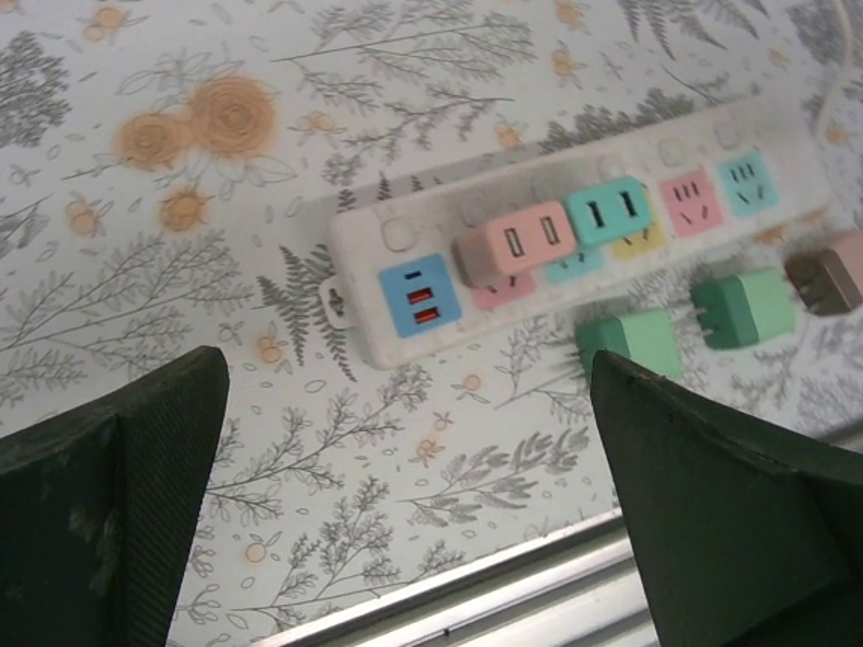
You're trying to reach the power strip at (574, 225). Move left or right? Right.
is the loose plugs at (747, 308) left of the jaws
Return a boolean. False
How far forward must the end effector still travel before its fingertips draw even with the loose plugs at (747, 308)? 0.126 metres.
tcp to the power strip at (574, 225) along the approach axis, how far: 0.108 metres.
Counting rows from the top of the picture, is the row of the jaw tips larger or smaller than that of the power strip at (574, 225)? Larger.
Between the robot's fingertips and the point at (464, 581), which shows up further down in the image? The point at (464, 581).
